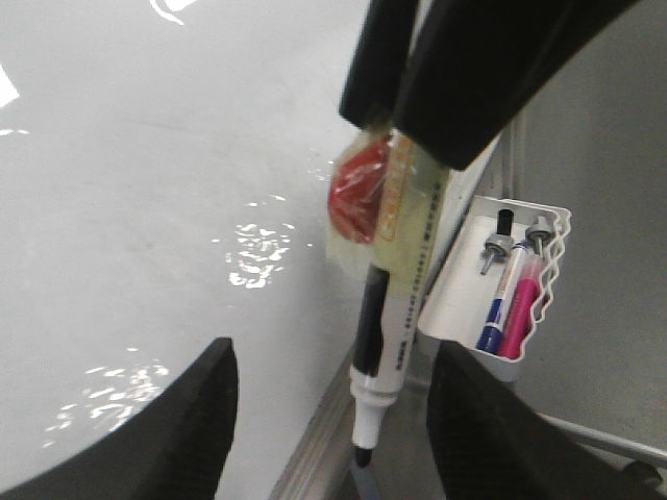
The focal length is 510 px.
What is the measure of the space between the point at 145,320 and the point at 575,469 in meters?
0.156

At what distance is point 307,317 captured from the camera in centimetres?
22.8

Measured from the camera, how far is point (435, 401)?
4.29 inches

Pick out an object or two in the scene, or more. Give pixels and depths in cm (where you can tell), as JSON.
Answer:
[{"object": "pink marker", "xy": [520, 314], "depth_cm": 43.5}, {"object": "blue marker", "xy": [499, 303], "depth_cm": 44.8}, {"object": "white wire tray", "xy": [463, 285]}]

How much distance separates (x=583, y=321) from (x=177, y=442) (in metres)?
1.447

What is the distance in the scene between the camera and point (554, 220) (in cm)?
51.9

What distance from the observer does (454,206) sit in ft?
1.023

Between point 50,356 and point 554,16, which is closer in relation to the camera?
point 554,16

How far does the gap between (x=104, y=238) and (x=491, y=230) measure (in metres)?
0.420

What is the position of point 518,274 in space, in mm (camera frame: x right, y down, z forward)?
(168, 41, 470)

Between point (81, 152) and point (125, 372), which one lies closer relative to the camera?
point (125, 372)

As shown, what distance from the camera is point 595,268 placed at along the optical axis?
1.474 meters

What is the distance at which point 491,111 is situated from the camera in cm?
11.2

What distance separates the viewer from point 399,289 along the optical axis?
133mm

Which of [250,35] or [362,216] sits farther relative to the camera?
[250,35]

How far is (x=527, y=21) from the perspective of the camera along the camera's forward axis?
0.105 m

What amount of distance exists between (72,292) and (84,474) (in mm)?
129

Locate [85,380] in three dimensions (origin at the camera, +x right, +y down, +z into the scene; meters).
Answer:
(-0.081, 0.050, 0.170)
